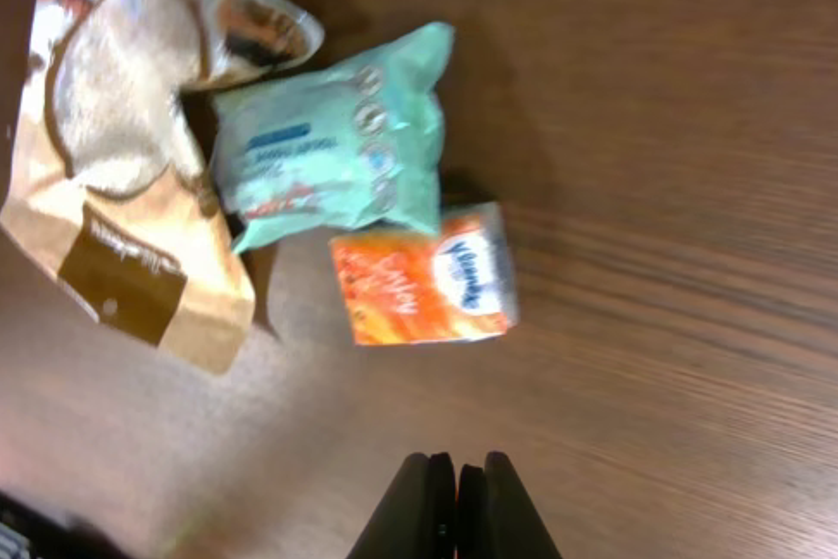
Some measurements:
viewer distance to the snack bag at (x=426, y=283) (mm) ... 234
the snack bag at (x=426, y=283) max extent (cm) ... 7.7
